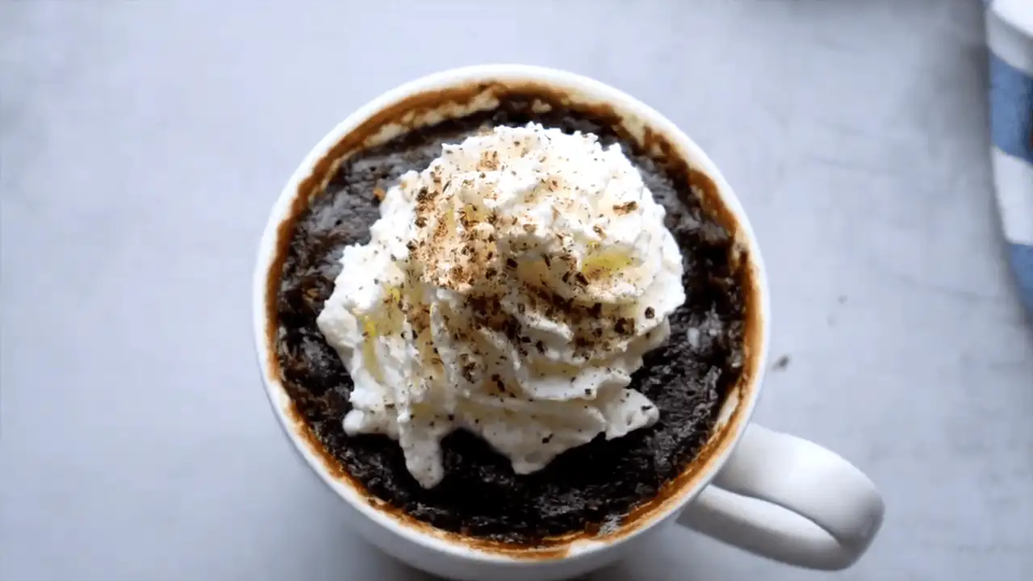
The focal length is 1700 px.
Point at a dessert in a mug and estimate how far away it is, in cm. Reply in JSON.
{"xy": [510, 317], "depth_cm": 28.9}
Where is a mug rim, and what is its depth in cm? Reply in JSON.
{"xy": [471, 544], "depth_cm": 29.2}
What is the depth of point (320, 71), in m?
0.396
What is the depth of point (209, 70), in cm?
39.4
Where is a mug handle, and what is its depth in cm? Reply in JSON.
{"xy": [789, 503], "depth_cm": 30.5}
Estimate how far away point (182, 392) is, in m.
0.370
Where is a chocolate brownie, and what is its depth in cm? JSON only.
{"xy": [465, 454], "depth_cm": 30.1}
